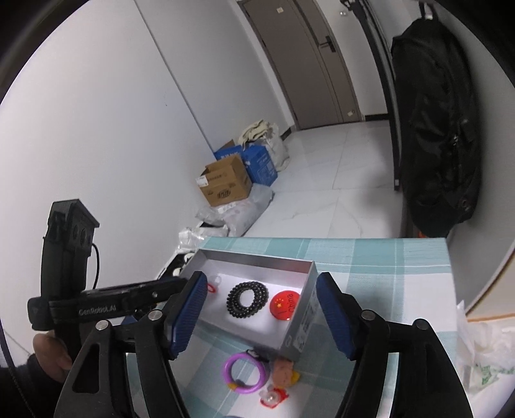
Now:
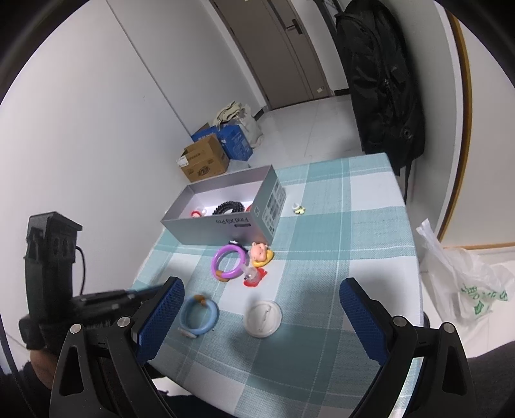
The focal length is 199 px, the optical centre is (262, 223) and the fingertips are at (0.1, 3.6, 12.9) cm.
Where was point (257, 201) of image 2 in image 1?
[291, 327]
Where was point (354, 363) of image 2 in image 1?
out of view
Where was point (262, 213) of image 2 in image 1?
[294, 337]
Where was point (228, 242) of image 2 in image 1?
[246, 350]
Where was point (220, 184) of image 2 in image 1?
[241, 260]
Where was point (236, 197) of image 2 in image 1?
[259, 278]
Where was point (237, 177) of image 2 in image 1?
[264, 260]
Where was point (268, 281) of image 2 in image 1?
[289, 406]
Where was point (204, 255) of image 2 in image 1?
[215, 347]
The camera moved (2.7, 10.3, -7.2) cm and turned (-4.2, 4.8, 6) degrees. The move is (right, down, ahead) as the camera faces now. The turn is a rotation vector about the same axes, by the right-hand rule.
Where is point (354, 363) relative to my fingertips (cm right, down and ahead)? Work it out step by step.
In image 1: out of view, so can't triangulate
Depth ~ 12.2 cm
Right of the camera ~ 7.6 cm
Down from the camera ~ 11.7 cm
From the fingertips = (right, down, depth) - fingertips = (7.6, 11.7, 12.2) - (0.1, 3.6, 12.9) = (7.5, 8.1, -0.7) cm
If I closed now, would that point be between the fingertips? no
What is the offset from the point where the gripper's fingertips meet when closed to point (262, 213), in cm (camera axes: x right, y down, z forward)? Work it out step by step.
In image 1: (294, 337)
Lens distortion: too large to triangulate
Depth ~ 24.2 cm
Right of the camera = (x - centre x) * depth / focal length = (262 - 262) * 24.2 / 199 = 0.0 cm
Down from the camera = (y - centre y) * depth / focal length = (213 - 223) * 24.2 / 199 = -1.2 cm
From the fingertips = (right, down, depth) - fingertips = (0.0, -1.2, 24.2) - (0.1, 3.6, 12.9) = (-0.1, -4.8, 11.3) cm
If I closed now, would that point be between the fingertips? no
